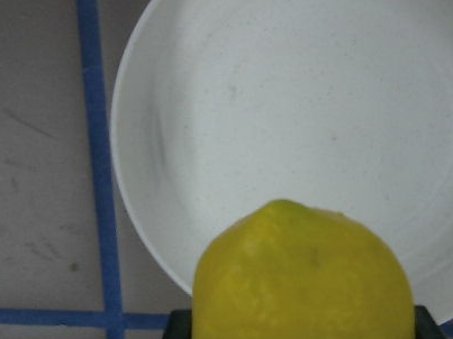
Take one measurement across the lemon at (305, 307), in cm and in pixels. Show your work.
Physical size ≈ 5.5 cm
Edges: (192, 307), (413, 307)
Size in the image = 413 - 192 = 221 px
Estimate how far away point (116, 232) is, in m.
0.270
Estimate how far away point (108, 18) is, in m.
0.242
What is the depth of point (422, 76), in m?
0.239
